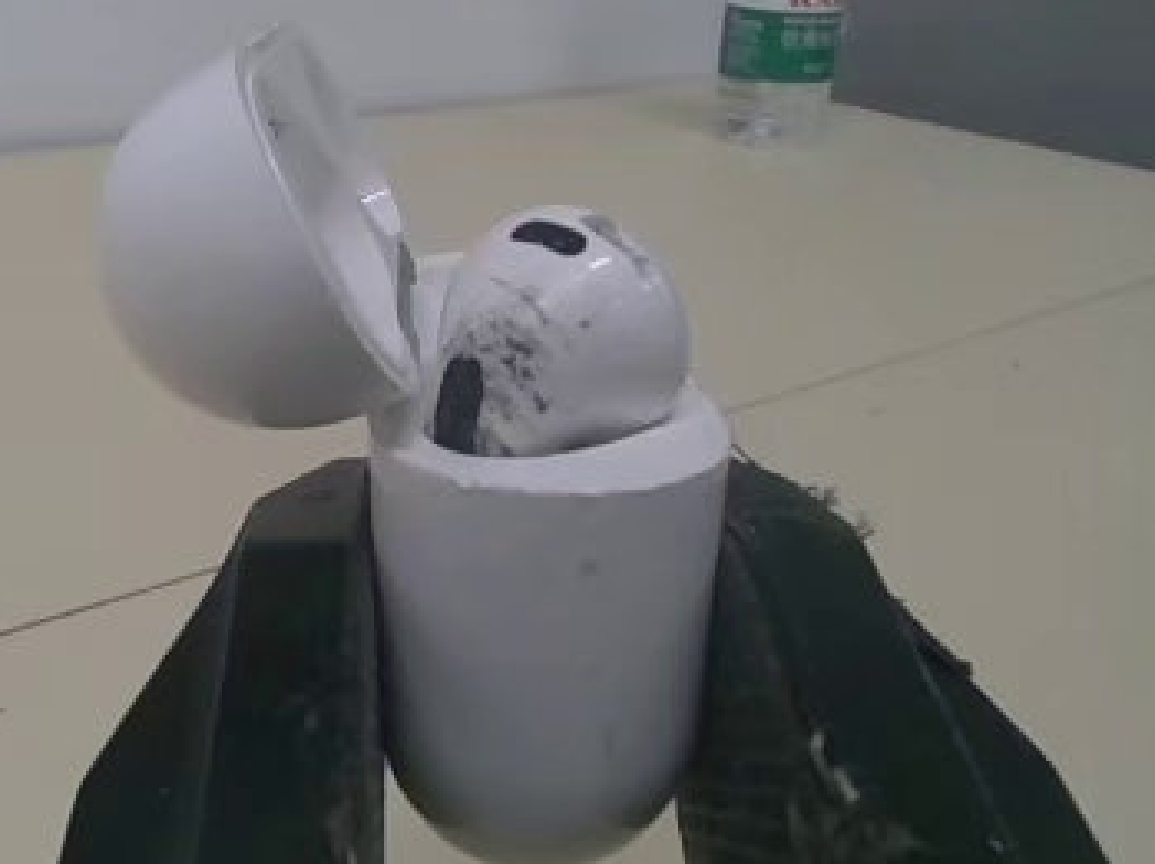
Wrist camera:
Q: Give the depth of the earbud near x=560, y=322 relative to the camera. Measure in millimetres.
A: 71 mm from the camera.
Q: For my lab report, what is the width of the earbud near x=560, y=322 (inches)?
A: Approximately 0.5 in.
